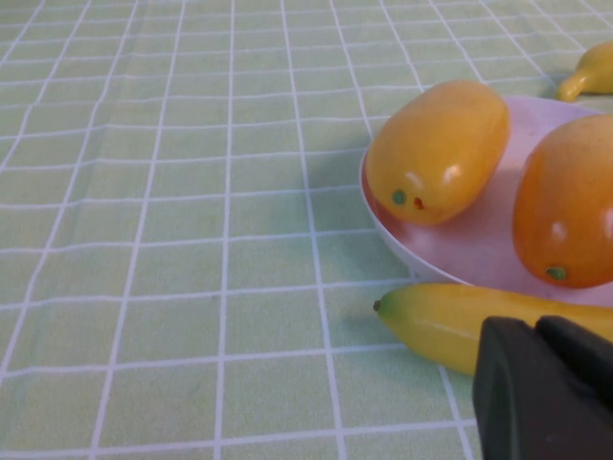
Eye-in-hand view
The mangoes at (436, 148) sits 26.9 cm from the camera.
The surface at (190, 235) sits 31.8 cm from the camera.
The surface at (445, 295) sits 23.9 cm from the camera.
